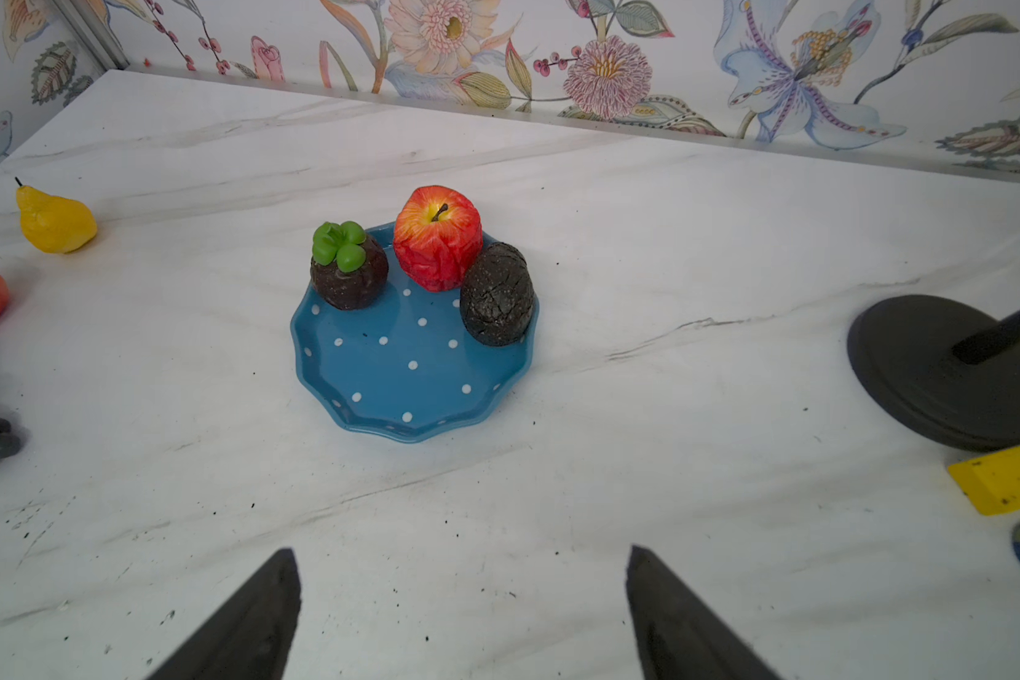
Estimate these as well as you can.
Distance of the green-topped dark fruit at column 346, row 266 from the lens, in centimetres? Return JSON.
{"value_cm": 30.9}
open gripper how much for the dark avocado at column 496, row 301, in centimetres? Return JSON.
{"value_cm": 5.3}
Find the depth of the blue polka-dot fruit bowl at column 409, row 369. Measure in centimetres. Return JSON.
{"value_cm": 32.4}
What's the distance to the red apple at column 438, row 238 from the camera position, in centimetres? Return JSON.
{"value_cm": 30.3}
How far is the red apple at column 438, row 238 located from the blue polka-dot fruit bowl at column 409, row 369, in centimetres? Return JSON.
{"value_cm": 9.6}
